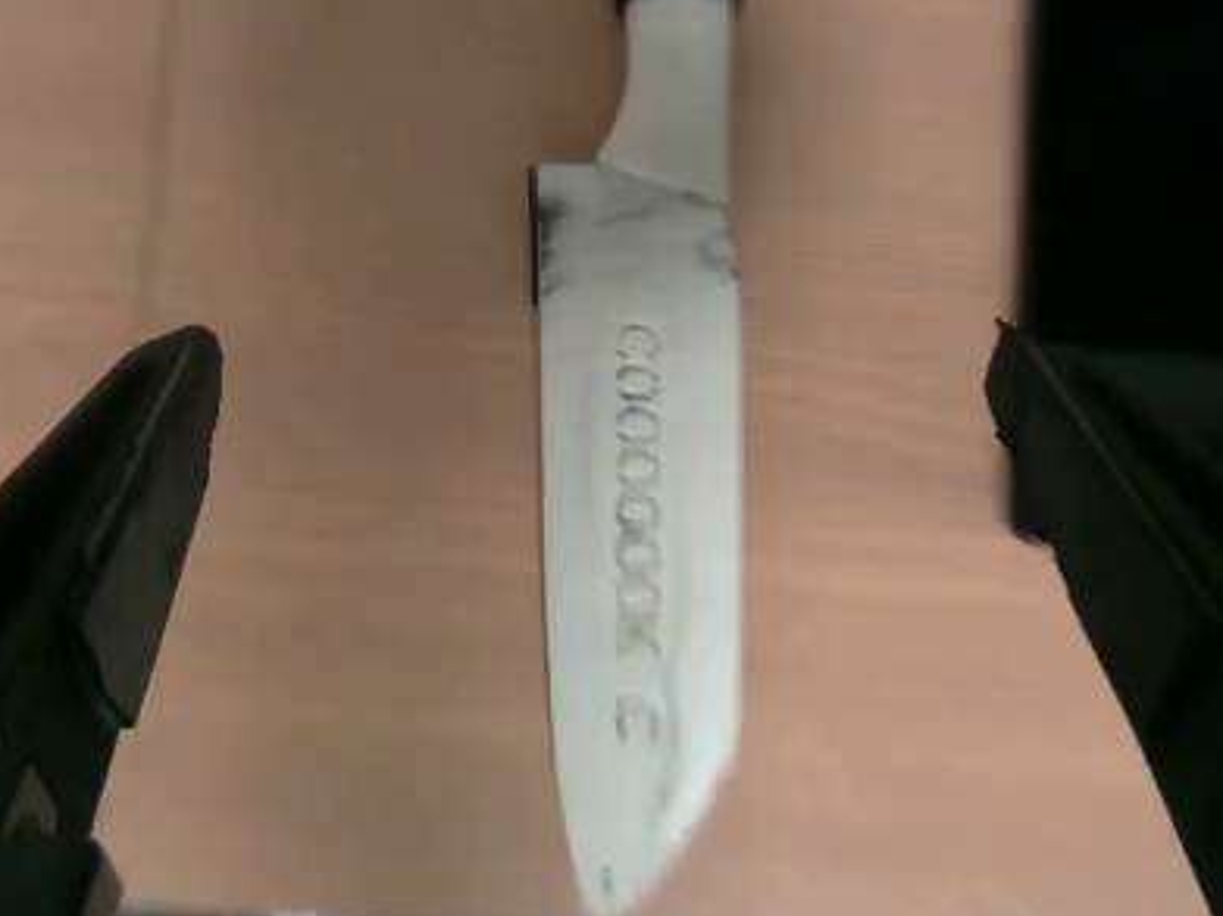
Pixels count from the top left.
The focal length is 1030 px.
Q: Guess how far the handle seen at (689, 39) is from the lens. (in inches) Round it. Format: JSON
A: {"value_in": 9}
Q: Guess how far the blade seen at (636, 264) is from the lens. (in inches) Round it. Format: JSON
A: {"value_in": 9}
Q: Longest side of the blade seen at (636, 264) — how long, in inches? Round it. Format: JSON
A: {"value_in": 6}
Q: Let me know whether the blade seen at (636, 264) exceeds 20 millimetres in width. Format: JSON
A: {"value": true}
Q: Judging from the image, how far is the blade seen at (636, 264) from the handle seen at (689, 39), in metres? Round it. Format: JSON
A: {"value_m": 0.06}
